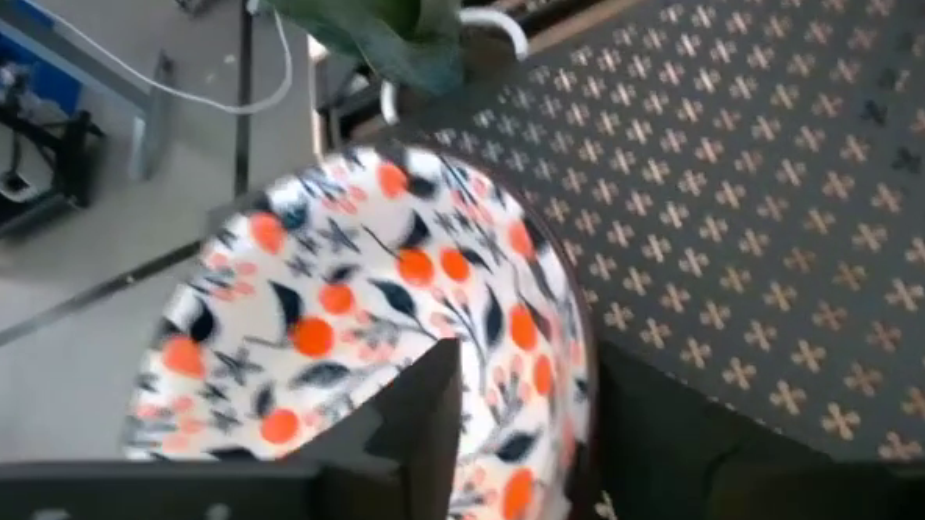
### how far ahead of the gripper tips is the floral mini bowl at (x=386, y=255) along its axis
approx. 1.9 centimetres

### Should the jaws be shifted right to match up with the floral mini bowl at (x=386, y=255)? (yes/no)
no

